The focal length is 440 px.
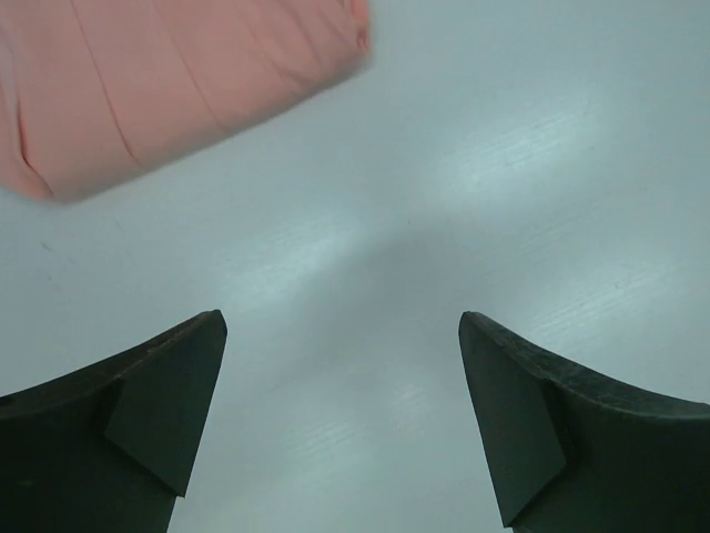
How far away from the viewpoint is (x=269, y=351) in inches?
11.95

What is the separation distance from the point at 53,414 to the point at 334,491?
0.279m

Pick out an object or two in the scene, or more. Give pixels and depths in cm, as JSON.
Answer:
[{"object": "folded salmon-pink skirt", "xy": [165, 78], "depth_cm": 27.3}]

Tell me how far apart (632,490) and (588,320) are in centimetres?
27.5

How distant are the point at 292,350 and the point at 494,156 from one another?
0.636 feet

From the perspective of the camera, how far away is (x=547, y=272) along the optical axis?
0.991 ft

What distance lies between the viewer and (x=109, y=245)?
11.78 inches

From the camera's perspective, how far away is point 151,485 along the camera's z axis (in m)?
0.098

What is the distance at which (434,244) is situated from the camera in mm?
300

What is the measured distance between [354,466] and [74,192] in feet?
0.890

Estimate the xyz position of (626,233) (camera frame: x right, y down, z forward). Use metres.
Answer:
(0.188, -0.027, 0.302)

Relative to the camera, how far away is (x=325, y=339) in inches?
11.95

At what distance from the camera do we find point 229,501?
0.310 m

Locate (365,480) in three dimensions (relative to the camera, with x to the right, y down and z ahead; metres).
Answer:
(0.005, 0.148, 0.309)

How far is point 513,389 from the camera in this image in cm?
10.0
